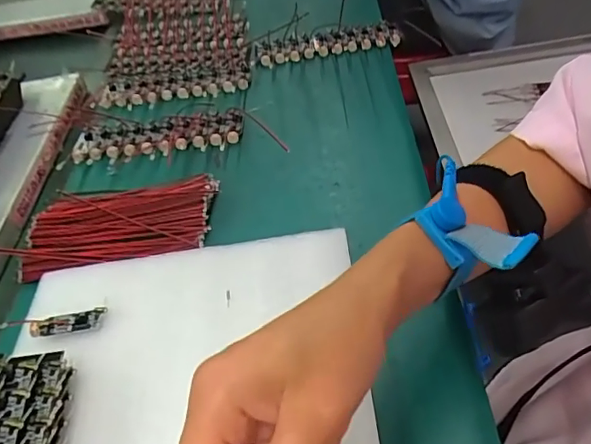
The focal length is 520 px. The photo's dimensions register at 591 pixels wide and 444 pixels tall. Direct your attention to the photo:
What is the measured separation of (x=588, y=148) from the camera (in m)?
0.270

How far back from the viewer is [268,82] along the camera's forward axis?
1.784 ft

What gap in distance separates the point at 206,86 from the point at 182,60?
80 millimetres

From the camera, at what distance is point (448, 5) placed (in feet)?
3.269

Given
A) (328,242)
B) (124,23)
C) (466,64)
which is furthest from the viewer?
(466,64)

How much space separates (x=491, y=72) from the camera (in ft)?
3.108

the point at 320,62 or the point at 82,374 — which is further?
the point at 320,62

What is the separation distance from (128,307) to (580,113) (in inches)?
11.83

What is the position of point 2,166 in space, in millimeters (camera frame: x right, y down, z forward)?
(-258, -49, 477)

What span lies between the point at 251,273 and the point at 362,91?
239 millimetres

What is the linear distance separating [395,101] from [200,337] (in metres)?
0.283

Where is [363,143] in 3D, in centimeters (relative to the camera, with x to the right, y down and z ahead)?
(5.9, -6.8, 44.6)

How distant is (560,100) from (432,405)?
7.74 inches

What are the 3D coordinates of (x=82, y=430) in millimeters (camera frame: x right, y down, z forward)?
(-116, 114, 295)

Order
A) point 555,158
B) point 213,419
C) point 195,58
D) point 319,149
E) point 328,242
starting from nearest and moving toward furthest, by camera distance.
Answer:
point 213,419 → point 555,158 → point 328,242 → point 319,149 → point 195,58

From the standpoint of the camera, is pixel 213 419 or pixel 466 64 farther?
pixel 466 64

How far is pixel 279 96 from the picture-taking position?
0.518 m

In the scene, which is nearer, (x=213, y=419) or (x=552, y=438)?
(x=213, y=419)

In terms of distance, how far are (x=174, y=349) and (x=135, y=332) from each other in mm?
29

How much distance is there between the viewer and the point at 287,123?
19.00 inches

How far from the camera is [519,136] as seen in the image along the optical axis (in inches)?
12.01

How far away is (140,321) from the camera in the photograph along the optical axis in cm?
34.1

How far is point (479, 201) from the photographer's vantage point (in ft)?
0.894
